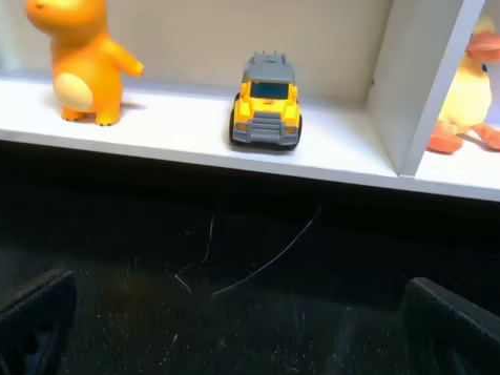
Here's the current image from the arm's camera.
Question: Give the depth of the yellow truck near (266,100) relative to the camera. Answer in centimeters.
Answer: 28.9

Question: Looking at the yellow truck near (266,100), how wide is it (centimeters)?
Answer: 5.4

